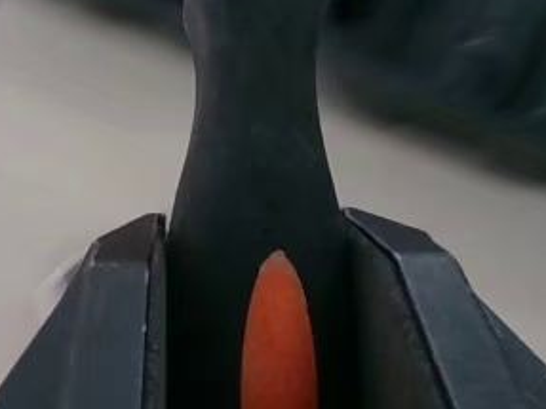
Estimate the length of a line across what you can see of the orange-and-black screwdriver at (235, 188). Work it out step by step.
Real size ≈ 1.8 cm
Opposite edges: (178, 188), (334, 190)
Apparent size = √((334 - 178)² + (190 - 188)²) = 156 px
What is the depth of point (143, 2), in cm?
26.1
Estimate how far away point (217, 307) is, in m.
0.08
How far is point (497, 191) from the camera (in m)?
0.21
